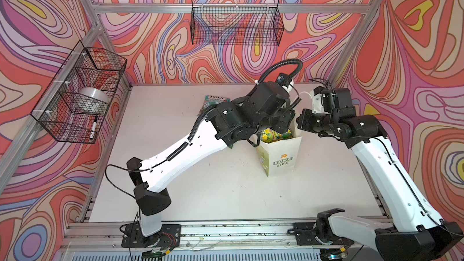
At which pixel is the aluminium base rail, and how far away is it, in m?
(204, 244), 0.737 m
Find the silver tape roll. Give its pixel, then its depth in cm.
(95, 94), 74.8 cm
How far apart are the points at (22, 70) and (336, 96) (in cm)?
86.7
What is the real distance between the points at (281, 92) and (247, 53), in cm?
73.2
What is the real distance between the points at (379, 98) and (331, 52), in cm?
35.8
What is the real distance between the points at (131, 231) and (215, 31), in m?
0.909
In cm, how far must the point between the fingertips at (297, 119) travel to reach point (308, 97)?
10.1
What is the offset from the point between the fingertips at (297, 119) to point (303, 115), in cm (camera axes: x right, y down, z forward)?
-2.0, -1.9, -10.8
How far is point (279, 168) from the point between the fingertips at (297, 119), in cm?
20.7
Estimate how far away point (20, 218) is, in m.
0.588
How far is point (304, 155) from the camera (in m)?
0.949
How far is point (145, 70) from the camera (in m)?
1.200
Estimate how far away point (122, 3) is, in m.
0.921
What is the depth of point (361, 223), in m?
0.540
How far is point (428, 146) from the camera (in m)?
0.677
